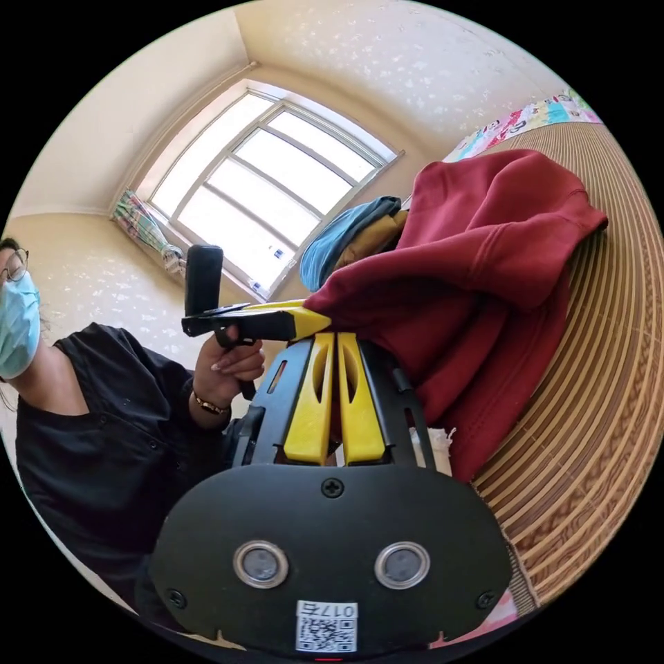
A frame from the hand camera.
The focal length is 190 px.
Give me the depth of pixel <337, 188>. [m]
2.07 m
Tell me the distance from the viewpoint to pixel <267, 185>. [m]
1.99 m
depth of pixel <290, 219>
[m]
2.17 m
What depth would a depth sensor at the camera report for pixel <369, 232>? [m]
0.58 m
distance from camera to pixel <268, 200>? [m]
2.06 m
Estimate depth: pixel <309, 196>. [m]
2.09 m
